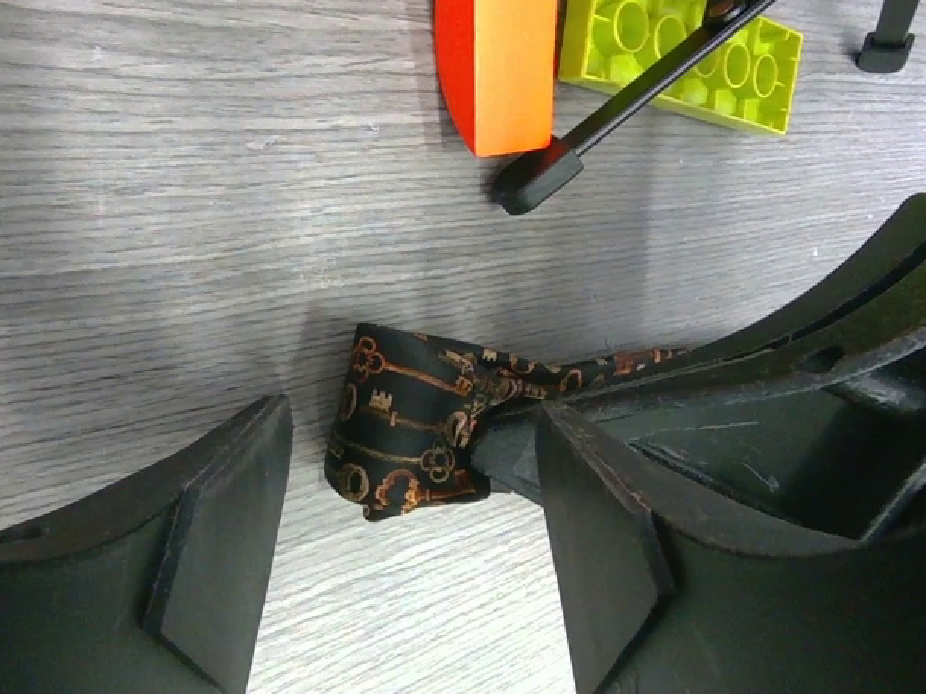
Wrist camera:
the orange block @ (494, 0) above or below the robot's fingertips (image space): above
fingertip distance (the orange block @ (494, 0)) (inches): 3.7
